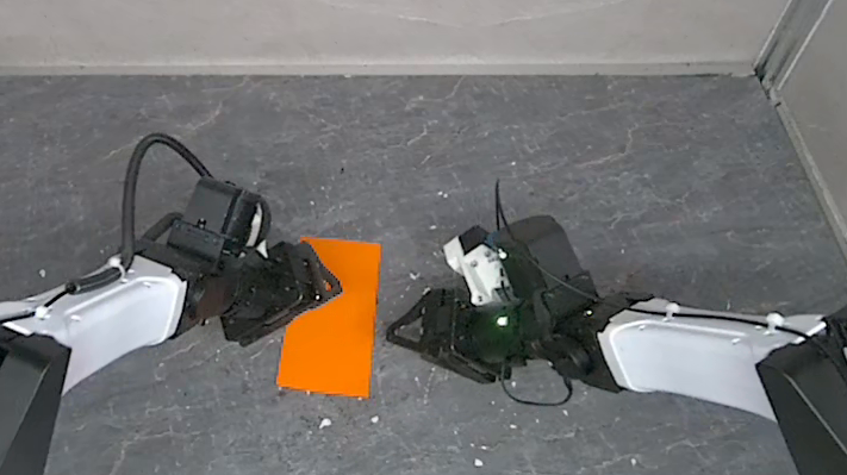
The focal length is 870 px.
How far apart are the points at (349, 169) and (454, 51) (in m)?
0.262
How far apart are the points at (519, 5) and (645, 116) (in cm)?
23.0
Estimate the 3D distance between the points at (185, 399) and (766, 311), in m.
0.665
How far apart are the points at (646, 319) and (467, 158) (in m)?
0.496
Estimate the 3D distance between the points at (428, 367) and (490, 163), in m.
0.306
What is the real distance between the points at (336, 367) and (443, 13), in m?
0.521
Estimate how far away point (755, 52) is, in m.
1.270
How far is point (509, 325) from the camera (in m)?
0.806
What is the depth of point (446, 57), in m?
1.271
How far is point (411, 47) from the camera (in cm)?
124.3
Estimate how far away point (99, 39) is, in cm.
123.6
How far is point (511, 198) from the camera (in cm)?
110.0
